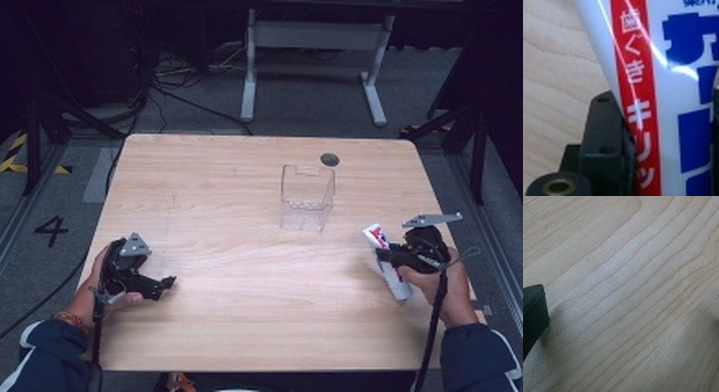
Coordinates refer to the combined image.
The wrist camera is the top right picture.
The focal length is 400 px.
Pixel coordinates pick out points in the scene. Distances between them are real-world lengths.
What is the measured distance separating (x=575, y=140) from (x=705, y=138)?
93mm

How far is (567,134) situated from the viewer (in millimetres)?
172

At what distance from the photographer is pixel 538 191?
0.228 ft

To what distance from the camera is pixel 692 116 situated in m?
0.084

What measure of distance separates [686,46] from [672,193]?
31 mm

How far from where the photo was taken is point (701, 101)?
8.4cm

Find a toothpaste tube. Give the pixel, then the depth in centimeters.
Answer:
(668, 57), 8.3 centimeters

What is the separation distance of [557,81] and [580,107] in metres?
0.017

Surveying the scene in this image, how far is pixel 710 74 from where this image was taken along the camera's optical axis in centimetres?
8.4

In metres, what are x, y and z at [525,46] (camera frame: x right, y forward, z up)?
(-0.045, 0.190, 0.024)

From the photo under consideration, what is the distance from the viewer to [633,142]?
0.285 ft

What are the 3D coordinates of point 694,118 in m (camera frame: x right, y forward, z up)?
(0.016, 0.084, -0.004)

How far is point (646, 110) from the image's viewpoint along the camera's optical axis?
0.084 meters

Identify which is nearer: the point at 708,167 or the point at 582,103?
the point at 708,167

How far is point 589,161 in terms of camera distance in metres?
0.075
